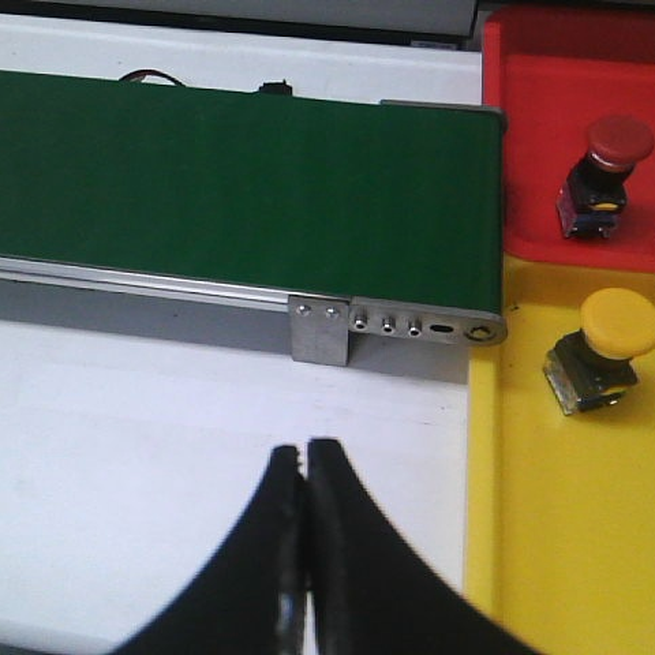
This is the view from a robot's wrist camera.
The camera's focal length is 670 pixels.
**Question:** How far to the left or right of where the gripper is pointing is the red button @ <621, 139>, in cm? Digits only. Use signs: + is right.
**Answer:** 17.8

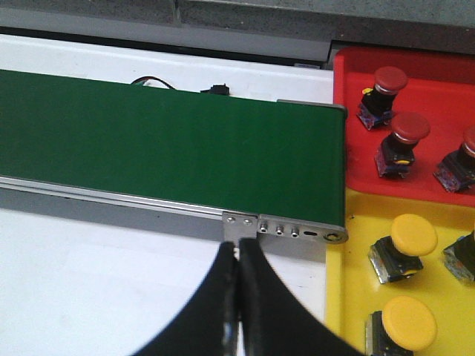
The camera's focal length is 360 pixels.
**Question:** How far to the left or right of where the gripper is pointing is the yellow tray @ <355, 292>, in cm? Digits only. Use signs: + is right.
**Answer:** 11.0

